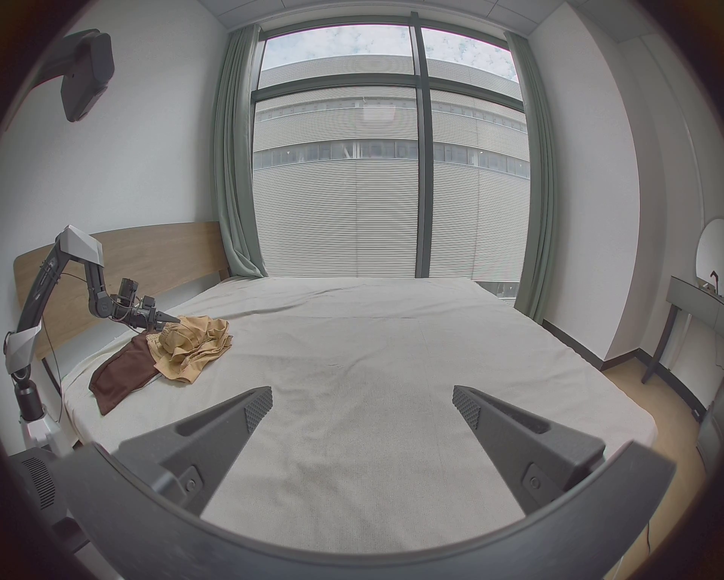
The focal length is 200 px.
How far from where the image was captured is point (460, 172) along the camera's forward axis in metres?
1.264

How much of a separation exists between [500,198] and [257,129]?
2085 mm

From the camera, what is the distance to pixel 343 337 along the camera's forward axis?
65.9cm

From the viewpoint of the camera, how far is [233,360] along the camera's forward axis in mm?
513

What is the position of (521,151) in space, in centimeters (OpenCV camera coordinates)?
(136.6, -118.5, 114.7)

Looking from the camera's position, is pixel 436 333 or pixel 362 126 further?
pixel 362 126

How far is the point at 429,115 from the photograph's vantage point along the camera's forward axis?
43.88 inches

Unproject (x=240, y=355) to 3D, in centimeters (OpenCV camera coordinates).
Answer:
(-38.3, 20.7, 53.7)

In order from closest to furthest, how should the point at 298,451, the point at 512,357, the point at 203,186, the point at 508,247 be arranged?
the point at 298,451, the point at 512,357, the point at 203,186, the point at 508,247

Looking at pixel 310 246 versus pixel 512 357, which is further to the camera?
pixel 310 246

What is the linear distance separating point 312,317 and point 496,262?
1516mm

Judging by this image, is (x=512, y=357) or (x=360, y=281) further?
(x=360, y=281)

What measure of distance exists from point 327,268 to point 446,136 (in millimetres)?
1420

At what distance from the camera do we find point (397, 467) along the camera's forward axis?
0.251 meters

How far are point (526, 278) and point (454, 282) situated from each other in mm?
738

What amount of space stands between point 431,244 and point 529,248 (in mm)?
861

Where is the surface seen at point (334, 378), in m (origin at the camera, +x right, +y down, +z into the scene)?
(-0.069, 0.225, 0.467)

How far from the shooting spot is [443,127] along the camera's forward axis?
117.3cm

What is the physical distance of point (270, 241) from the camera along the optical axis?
1.485 m

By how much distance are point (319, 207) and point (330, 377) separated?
1.315 meters

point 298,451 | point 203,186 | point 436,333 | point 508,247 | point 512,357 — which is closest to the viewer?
point 298,451

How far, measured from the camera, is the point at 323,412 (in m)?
0.369

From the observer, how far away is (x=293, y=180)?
136.4cm
